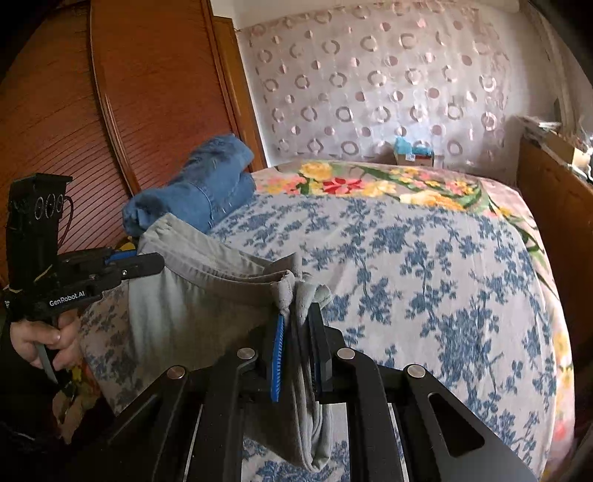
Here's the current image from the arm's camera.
Quick one: the bright floral cloth at column 378, row 184 or the curtain at column 371, row 85, which is farther out from the camera?
a: the curtain
b: the bright floral cloth
Answer: a: the curtain
Quick one: pixel column 212, row 130 or pixel column 147, row 281, which is farther out from the camera?
a: pixel column 147, row 281
b: pixel column 212, row 130
Answer: b: pixel column 212, row 130
Quick one: pixel column 385, row 76 or pixel column 204, row 347, which is farther out from the camera?
a: pixel column 385, row 76
b: pixel column 204, row 347
Answer: a: pixel column 385, row 76
Quick one: pixel column 282, row 210 or pixel column 311, row 190, which is farther out from the camera?
a: pixel column 311, row 190
b: pixel column 282, row 210
Answer: a: pixel column 311, row 190
What's the length of the vector from pixel column 385, row 76 to the curtain at column 371, row 85?
a: 41 mm
b: 288 mm
c: 79 mm
d: 150 mm
Answer: d: 150 mm
How far apart are the bright floral cloth at column 378, row 184 and pixel column 282, row 210 in real space, point to point?
a: 436 mm
b: 1380 mm
c: 775 mm
Answer: c: 775 mm
I'd like the distance from the camera to pixel column 397, row 126.
a: 734 mm
b: 1550 mm
Answer: b: 1550 mm
